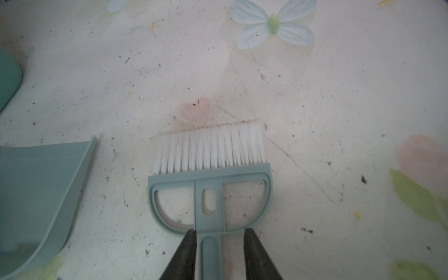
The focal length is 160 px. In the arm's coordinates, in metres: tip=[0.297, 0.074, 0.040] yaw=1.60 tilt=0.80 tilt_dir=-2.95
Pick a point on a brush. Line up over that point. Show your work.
Brush: pixel (208, 180)
Going straight down, the gripper lands at: (224, 228)
Error right in the picture ≈ -0.015 m
Error up in the picture ≈ 0.036 m
Picture right, in the arm's axes = (cos(yaw), sin(yaw)) = (cos(1.60), sin(1.60)) = (-0.029, 1.000)
Picture up, in the arm's axes = (-sin(yaw), cos(yaw)) = (-1.000, -0.029)
Move = error right × picture right + error up × picture up = -0.015 × (-0.029, 1.000) + 0.036 × (-1.000, -0.029) = (-0.036, -0.016) m
Target = tip + move = (0.297, 0.074) + (-0.036, -0.016) = (0.261, 0.058) m
Distance to move = √((-0.036)² + (-0.016)²) = 0.039 m
Lined up to begin with (within 0.02 m)? 0.039 ≥ 0.02, so no
